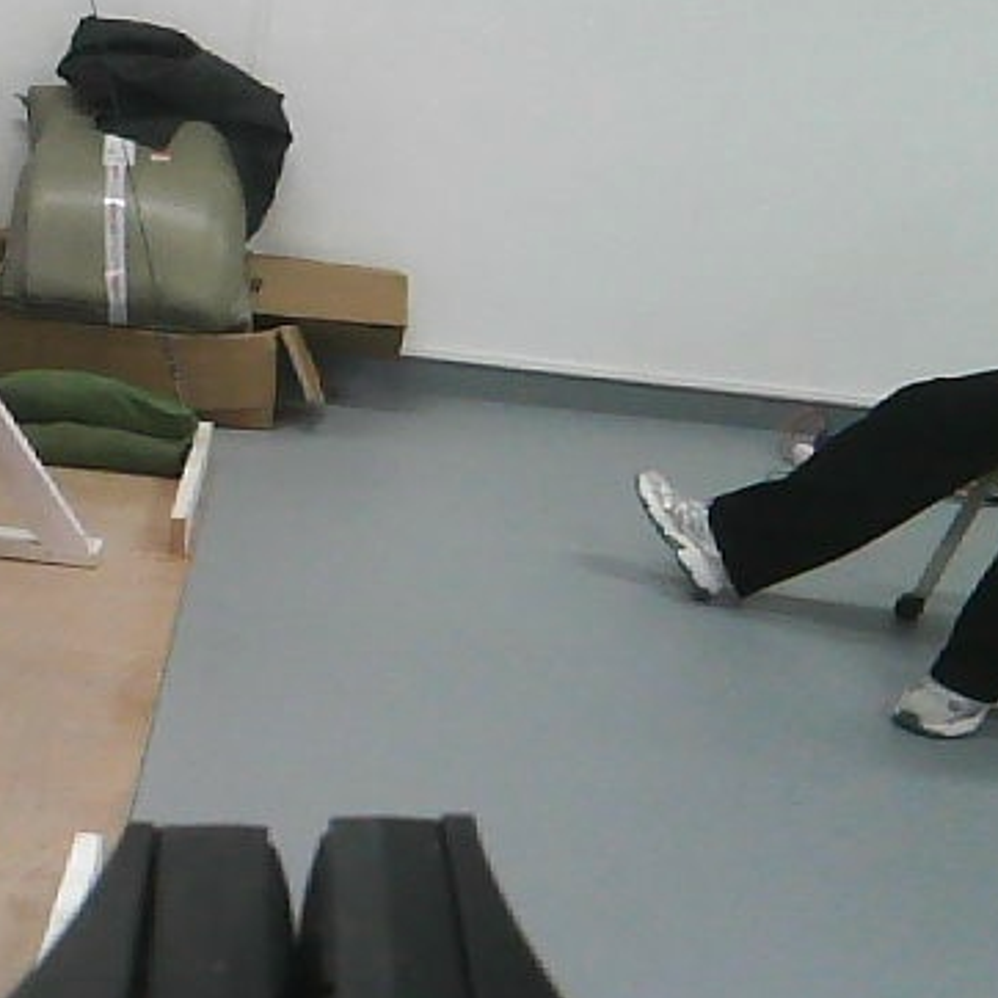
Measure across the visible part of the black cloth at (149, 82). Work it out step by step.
Real span ≈ 61.3 cm
Edge pixels: (74, 29), (279, 175)
Span in the image = √((279 − 74)² + (175 − 29)²) = 252 px
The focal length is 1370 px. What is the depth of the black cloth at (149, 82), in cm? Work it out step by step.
Distance = focal length × real span ÷ span in the image = 1370 × 61.3 ÷ 252 = 333.3 cm
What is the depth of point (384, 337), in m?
3.63
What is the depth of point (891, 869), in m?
1.86
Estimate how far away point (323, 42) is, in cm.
358.7
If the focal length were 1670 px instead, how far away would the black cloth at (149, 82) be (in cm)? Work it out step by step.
Distance = focal length × real span ÷ span in the image = 1670 × 61.3 ÷ 252 = 406.2 cm
